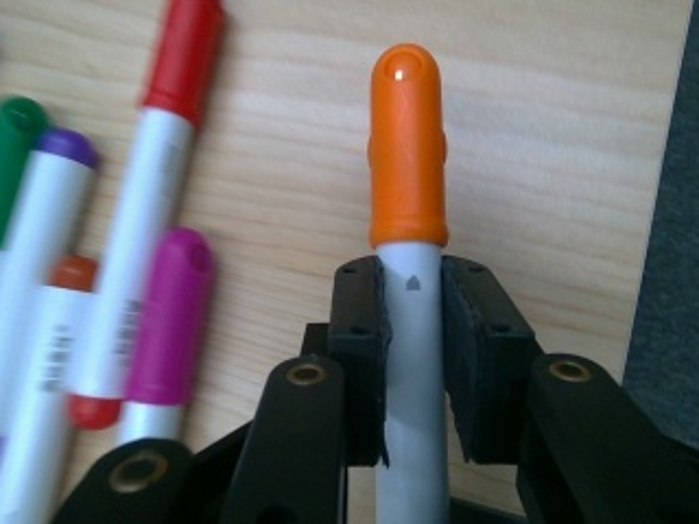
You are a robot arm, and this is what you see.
Query: Check whether the orange-capped marker located at (407, 149) lies at a greater depth than pixel (129, 317). Answer yes or no.
Result: No.
Query: i need the depth for pixel (191, 391)
Result: 138mm.
Query: How far does the orange-capped marker located at (407, 149) sit from pixel (180, 324)?
Result: 79mm.
Query: How far away from the viewer does pixel (252, 162) sit?
Result: 149mm.
Query: Range to pixel (403, 278)?
Result: 93mm.
Query: Depth to pixel (180, 324), please.
Result: 131mm.
Query: What distance separates pixel (536, 376) from the camera?
Result: 68mm.
